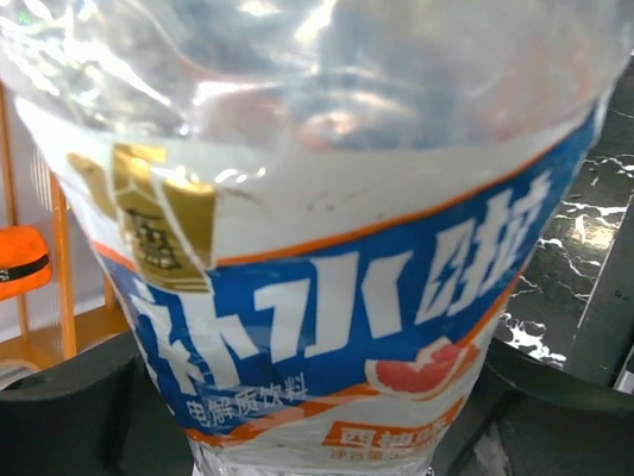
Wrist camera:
| the spot at pixel (11, 151) distance to camera | 60cm |
| more distant of the spot at pixel (296, 281) / the spot at pixel (63, 232) | the spot at pixel (63, 232) |
| nearest to cam (the spot at pixel (81, 315)|the spot at pixel (366, 380)) | the spot at pixel (366, 380) |
